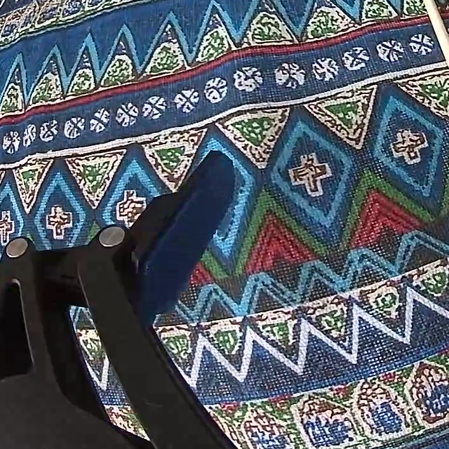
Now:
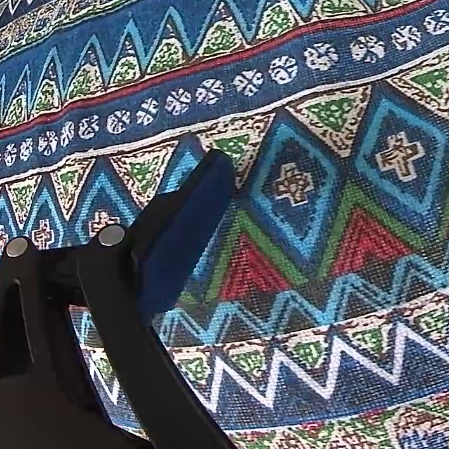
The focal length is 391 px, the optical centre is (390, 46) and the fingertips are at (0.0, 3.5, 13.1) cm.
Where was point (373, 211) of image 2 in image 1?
[283, 219]
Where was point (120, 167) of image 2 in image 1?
[74, 168]
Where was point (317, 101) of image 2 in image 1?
[241, 119]
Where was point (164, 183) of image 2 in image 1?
[112, 185]
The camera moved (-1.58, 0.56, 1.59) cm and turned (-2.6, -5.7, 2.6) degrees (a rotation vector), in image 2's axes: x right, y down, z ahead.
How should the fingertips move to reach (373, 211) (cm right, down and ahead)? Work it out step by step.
Match in image 1: (283, 219)
Lens distortion: too large to triangulate
Estimated depth ≈ 10.8 cm
Right of the camera ≈ -0.5 cm
Down from the camera ≈ 4.9 cm
From the fingertips = (right, down, depth) - fingertips = (-0.5, 4.9, 10.8) - (0.0, 3.5, 13.1) = (-0.5, 1.4, -2.3) cm
Is that point where the fingertips would close? maybe
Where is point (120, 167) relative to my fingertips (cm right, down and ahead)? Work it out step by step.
Match in image 1: (74, 168)
Lens distortion: too large to triangulate
Estimated depth ≈ 11.3 cm
Right of the camera ≈ -9.9 cm
Down from the camera ≈ 4.5 cm
From the fingertips = (right, down, depth) - fingertips = (-9.9, 4.5, 11.3) - (0.0, 3.5, 13.1) = (-9.9, 1.0, -1.8) cm
Is that point where the fingertips would close? no
